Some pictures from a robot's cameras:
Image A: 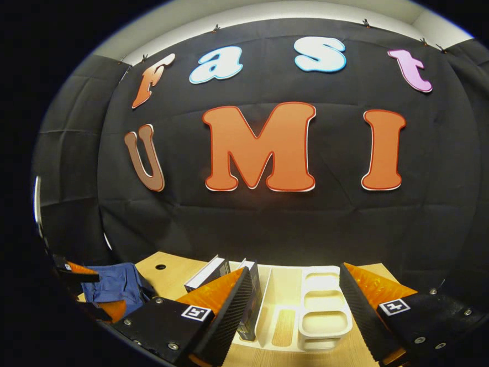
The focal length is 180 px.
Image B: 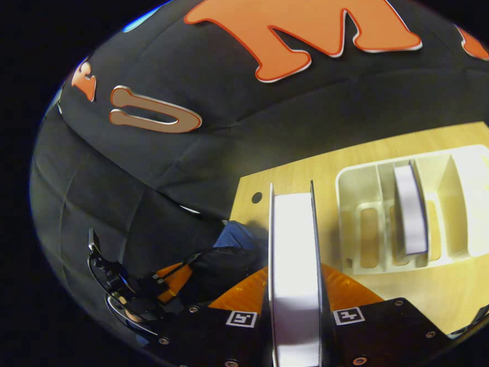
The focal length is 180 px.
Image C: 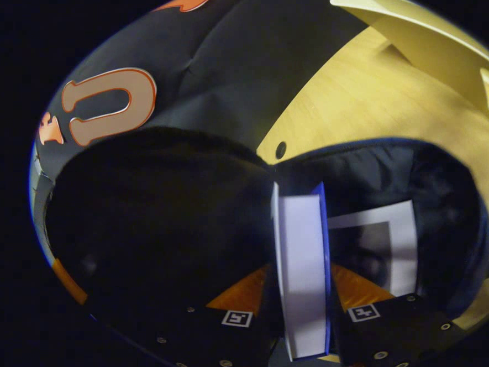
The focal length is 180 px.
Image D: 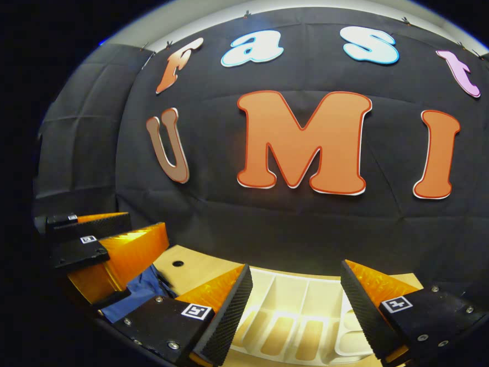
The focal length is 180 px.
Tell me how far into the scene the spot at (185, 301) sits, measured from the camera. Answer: approximately 8.3 centimetres
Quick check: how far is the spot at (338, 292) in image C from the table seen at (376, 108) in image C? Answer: approximately 28.6 centimetres
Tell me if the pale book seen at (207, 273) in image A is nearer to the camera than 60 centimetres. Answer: yes
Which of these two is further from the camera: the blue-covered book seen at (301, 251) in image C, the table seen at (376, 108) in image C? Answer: the table
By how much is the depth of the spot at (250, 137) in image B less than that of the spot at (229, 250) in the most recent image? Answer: 10.4 centimetres
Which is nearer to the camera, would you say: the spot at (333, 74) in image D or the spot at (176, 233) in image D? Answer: the spot at (333, 74) in image D
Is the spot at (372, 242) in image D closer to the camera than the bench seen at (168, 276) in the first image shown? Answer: yes
